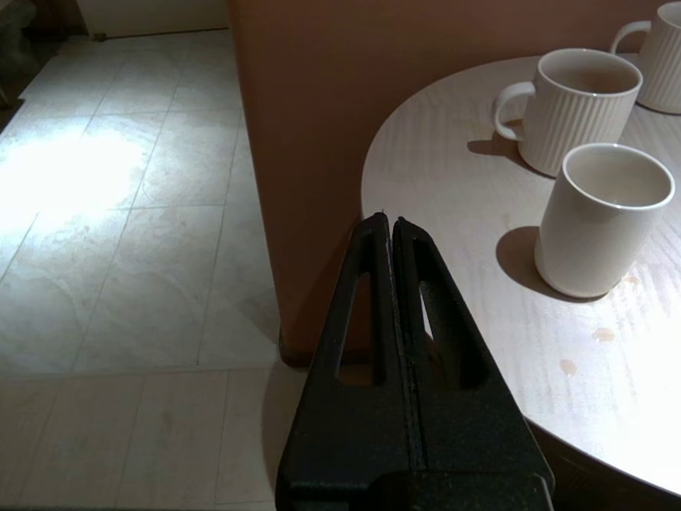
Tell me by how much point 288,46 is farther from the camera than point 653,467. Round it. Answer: The depth of point 288,46 exceeds that of point 653,467 by 0.39 meters.
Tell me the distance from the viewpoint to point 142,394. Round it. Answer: The photo places point 142,394 at a depth of 1.19 meters.
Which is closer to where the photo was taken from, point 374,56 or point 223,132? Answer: For point 374,56 versus point 223,132, closer to the camera is point 374,56.
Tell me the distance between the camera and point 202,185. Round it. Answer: In this image, the depth of point 202,185 is roughly 1.69 meters.
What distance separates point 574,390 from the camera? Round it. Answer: The distance between the lens and point 574,390 is 0.36 meters.
